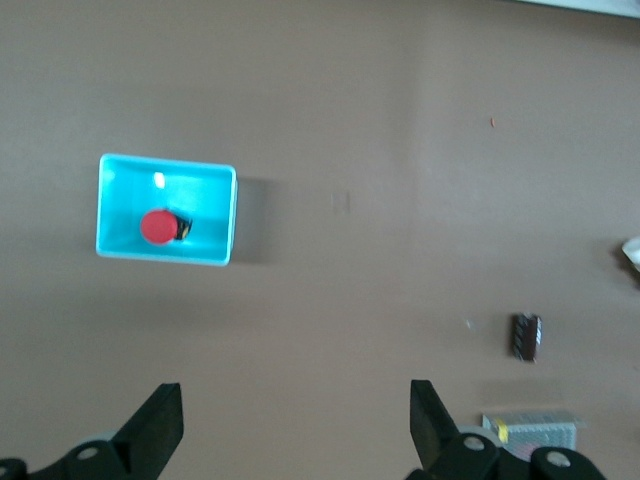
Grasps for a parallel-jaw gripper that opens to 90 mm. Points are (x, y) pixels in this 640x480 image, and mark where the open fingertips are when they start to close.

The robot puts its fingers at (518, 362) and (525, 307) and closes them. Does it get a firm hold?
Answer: Yes

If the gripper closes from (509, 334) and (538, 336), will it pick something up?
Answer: Yes

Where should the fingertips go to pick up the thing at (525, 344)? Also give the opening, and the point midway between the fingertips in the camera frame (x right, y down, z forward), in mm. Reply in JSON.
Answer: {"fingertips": [[505, 335], [542, 333]], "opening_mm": 56, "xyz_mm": [282, 126, 540]}

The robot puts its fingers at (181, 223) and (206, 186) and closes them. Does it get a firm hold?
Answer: No

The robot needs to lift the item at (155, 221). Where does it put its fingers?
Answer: [[139, 209], [194, 244]]

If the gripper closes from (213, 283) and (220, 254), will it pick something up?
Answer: No

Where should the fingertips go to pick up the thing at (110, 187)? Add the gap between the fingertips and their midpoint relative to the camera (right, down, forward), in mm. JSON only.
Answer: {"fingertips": [[135, 265], [141, 235]], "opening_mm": 36, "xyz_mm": [-218, 7, 455]}

